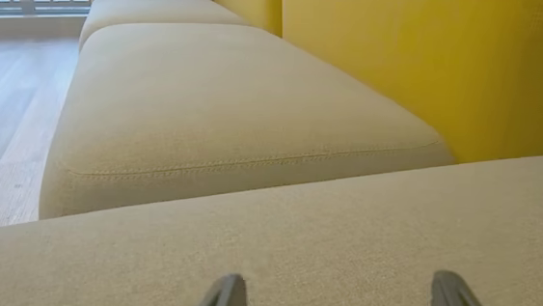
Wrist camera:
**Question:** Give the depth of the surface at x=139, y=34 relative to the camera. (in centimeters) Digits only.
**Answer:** 132

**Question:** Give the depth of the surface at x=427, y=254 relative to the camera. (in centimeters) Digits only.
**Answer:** 30

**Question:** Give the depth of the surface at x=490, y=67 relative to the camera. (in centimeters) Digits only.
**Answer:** 68

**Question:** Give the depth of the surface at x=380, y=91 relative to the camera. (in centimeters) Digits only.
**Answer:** 99

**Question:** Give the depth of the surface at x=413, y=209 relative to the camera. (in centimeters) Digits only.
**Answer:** 37

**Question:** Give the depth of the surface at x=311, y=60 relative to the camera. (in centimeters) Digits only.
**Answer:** 112

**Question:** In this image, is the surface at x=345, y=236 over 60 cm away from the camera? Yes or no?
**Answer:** No.

